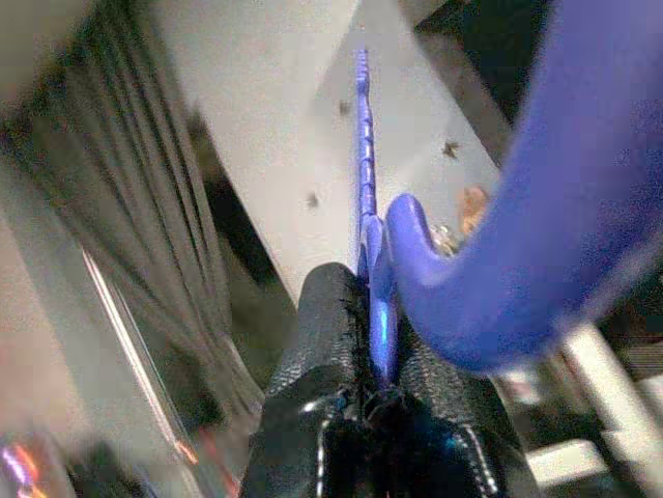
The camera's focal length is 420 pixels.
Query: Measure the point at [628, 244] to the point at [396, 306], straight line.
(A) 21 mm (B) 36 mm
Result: B
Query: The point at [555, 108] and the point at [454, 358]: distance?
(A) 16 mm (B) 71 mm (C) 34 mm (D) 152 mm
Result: C
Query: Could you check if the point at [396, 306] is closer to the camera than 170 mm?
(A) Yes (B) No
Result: A
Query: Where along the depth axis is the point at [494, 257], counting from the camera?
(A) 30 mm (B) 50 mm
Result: B
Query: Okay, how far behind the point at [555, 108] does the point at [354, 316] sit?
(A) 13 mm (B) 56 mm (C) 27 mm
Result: C
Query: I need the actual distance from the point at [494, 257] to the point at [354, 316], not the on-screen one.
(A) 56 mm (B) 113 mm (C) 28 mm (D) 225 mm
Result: C
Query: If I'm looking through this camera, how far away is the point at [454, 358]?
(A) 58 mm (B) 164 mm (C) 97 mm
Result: A
